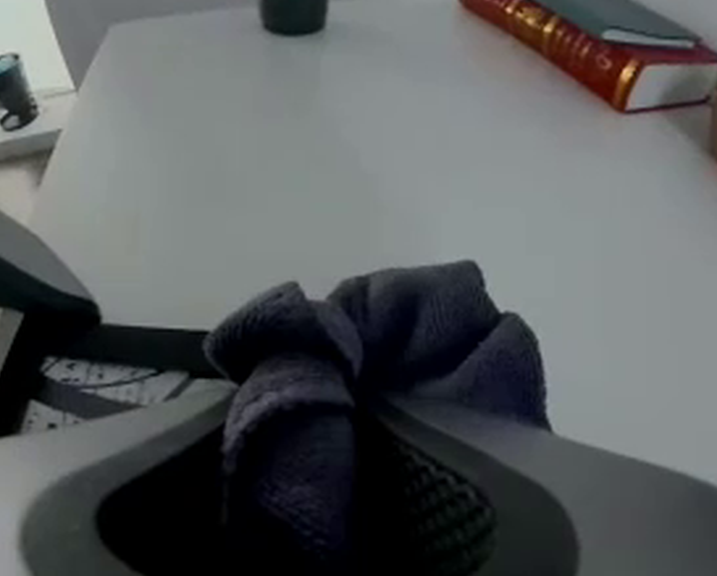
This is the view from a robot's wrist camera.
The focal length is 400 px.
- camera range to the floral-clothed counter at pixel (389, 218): can't see any floral-clothed counter
